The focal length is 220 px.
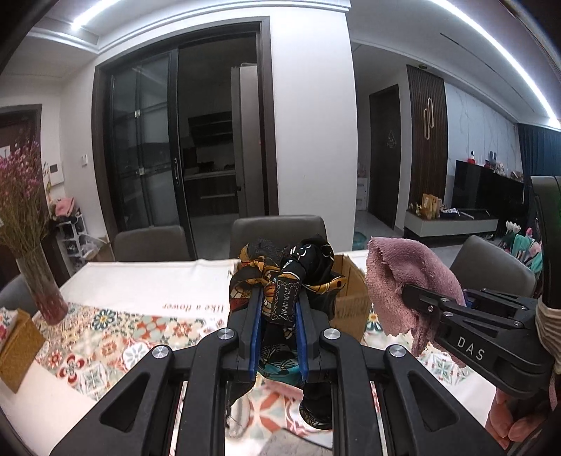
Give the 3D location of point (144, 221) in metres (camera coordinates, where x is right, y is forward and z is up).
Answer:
(-1.177, 1.645, 0.149)

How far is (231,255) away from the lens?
0.814 m

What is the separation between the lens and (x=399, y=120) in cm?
222.6

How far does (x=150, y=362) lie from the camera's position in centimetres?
5.6

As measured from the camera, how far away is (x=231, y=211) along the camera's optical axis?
3486 mm

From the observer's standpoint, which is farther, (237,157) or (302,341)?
(237,157)

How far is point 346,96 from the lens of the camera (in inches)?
48.64

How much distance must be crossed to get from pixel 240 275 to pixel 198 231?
307.3 cm

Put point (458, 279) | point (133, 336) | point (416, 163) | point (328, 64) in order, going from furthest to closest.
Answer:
1. point (416, 163)
2. point (328, 64)
3. point (458, 279)
4. point (133, 336)

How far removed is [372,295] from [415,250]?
58 millimetres

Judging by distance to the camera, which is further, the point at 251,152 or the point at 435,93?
the point at 435,93

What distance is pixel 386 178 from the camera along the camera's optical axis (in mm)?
2902

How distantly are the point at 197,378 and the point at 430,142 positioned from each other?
9.893 feet

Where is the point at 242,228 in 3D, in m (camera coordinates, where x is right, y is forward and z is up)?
(-0.137, 0.816, 0.040)

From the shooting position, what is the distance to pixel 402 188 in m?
2.492

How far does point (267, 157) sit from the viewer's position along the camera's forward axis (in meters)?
1.404

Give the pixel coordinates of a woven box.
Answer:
(14, 347)

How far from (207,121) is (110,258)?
2632 mm
